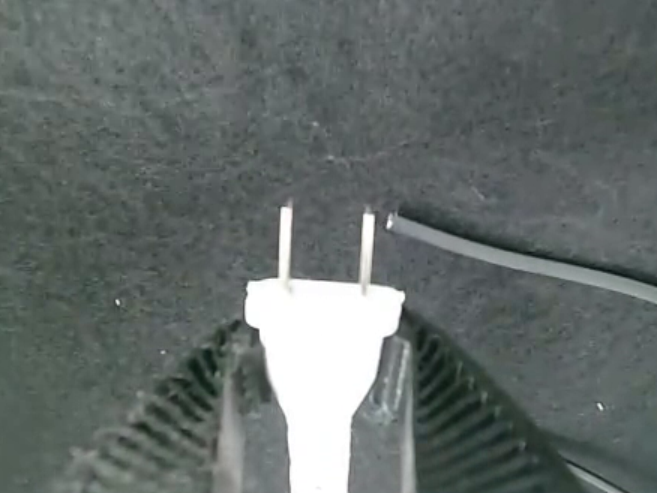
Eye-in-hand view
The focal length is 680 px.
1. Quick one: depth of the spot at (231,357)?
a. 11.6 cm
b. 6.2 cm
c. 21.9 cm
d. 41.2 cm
a. 11.6 cm
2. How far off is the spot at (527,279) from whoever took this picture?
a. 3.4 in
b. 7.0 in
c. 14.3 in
b. 7.0 in
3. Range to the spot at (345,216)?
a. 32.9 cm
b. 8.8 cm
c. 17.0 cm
c. 17.0 cm
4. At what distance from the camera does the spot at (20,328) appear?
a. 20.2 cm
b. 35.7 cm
a. 20.2 cm
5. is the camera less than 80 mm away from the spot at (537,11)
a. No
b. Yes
a. No
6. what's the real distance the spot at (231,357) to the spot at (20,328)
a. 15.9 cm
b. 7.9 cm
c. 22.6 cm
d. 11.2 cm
d. 11.2 cm
